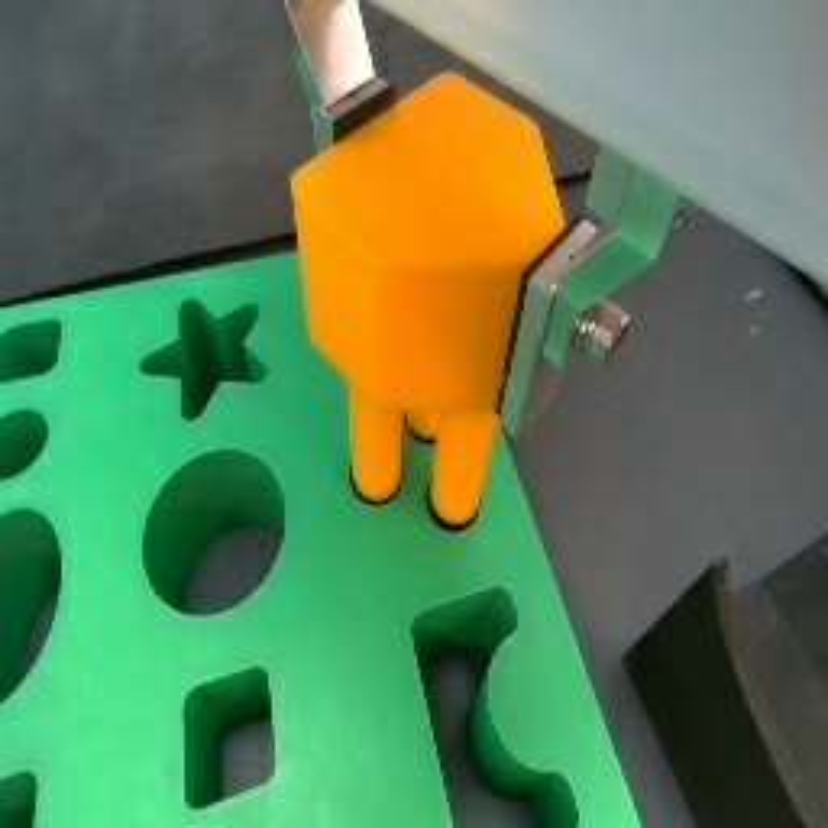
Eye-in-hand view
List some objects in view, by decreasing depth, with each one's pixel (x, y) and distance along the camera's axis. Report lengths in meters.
1. green shape sorting board: [143, 422]; 0.209 m
2. black plastic part: [732, 687]; 0.167 m

